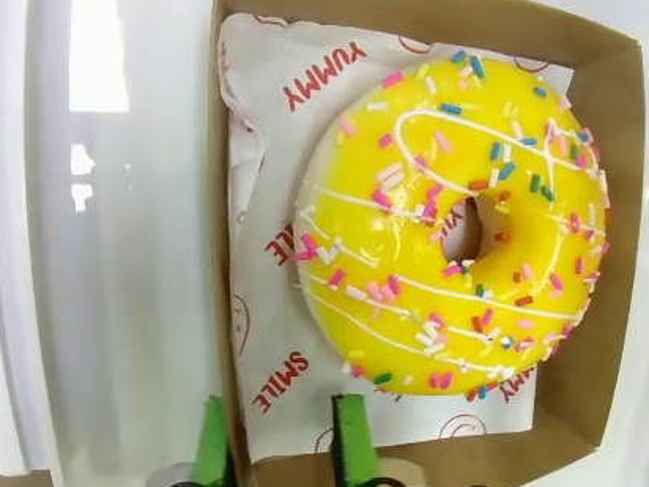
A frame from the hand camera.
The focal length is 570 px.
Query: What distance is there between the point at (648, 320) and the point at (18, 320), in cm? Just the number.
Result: 24.1
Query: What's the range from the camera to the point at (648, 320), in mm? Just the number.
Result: 224
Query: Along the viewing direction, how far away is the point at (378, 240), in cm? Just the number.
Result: 12.9
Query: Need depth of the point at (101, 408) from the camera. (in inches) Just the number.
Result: 5.7
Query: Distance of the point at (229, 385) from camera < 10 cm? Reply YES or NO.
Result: NO
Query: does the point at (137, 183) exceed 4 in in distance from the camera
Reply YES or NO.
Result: YES
